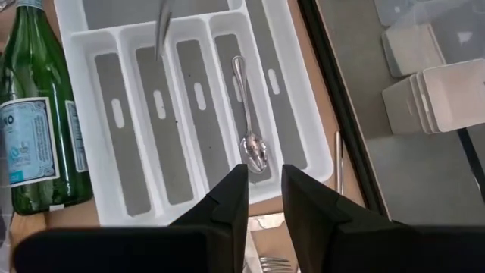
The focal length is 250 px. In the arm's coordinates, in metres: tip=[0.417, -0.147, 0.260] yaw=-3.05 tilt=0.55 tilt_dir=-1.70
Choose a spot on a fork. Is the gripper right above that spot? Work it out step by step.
Fork: at (273, 262)
Where the gripper would land: (224, 179)
Offset right in the picture ≈ 0.075 m
Offset up in the picture ≈ -0.121 m
Picture right, in the arm's axes = (cos(yaw), sin(yaw)) = (cos(-3.05), sin(-3.05)) = (-0.996, -0.091)
Picture up, in the arm's axes = (-sin(yaw), cos(yaw)) = (0.091, -0.996)
Move = offset right × picture right + offset up × picture up = 0.075 × (-0.996, -0.091) + (-0.121) × (0.091, -0.996) = (-0.086, 0.114) m
Goal = tip + move = (0.417, -0.147) + (-0.086, 0.114) = (0.331, -0.033) m
Distance to move = √((-0.086)² + 0.114²) = 0.143 m
Lined up (within 0.02 m)? 0.143 ≥ 0.02, so no
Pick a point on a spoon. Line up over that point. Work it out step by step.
Spoon: at (253, 149)
Where the gripper would land: (224, 179)
Offset right in the picture ≈ 0.038 m
Offset up in the picture ≈ 0.044 m
Picture right, in the arm's axes = (cos(yaw), sin(yaw)) = (cos(-3.05), sin(-3.05)) = (-0.996, -0.091)
Picture up, in the arm's axes = (-sin(yaw), cos(yaw)) = (0.091, -0.996)
Move = offset right × picture right + offset up × picture up = 0.038 × (-0.996, -0.091) + 0.044 × (0.091, -0.996) = (-0.034, -0.047) m
Goal = tip + move = (0.417, -0.147) + (-0.034, -0.047) = (0.383, -0.194) m
Distance to move = √((-0.034)² + (-0.047)²) = 0.058 m
Lined up before the move (within 0.02 m)? 0.058 ≥ 0.02, so no
